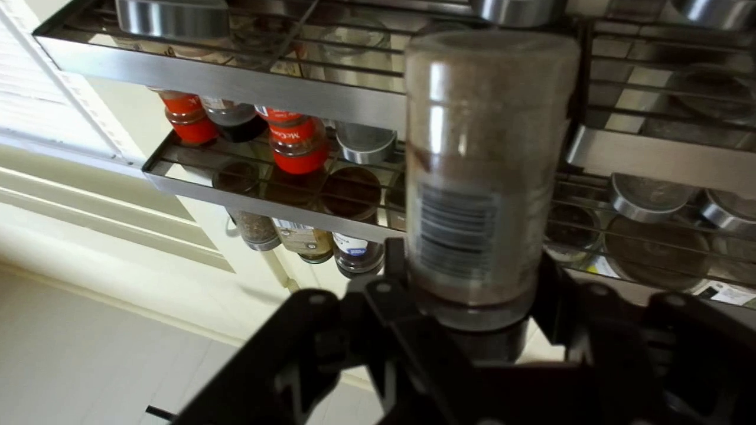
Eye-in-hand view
Question: The label width? In meters, please.
Answer: 0.022 meters

Question: Of the dark cap and the jar, which one is farther from the camera?
Options: the jar | the dark cap
Answer: the dark cap

Question: Estimate the true distance between the label at (454, 233) and the jar at (484, 159). In meters, please.
Answer: 0.023 meters

